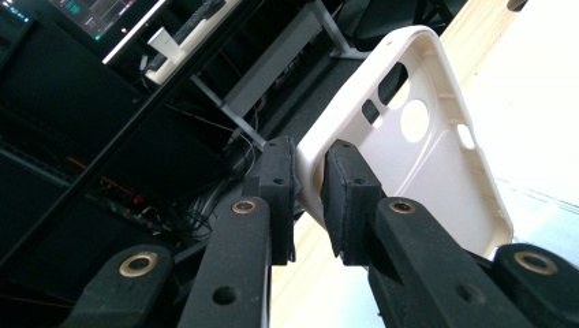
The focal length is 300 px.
depth from camera for the surface at (116, 114)
(in centimetres) Roughly is fine. Reply in plain English.

The surface at (116, 114) appears at a camera distance of 133 cm.

Which one is farther, camera-wise: the surface at (374, 264) or the surface at (37, 293)? Reply in plain English.

Comparing the surface at (37, 293) and the surface at (374, 264), the more distant object is the surface at (37, 293).

Does the surface at (400, 263) lie farther from the camera than the surface at (540, 197)?

No

How far from the camera would you say the surface at (149, 249) is (centimetres)? Roughly is fine. Reply in plain English.

Relative to the camera, the surface at (149, 249) sits at a depth of 7 cm.

Say the depth of the surface at (522, 73). (in centimetres) Roughly is fine. Reply in plain English.

The z-distance from the camera to the surface at (522, 73) is 28 cm.

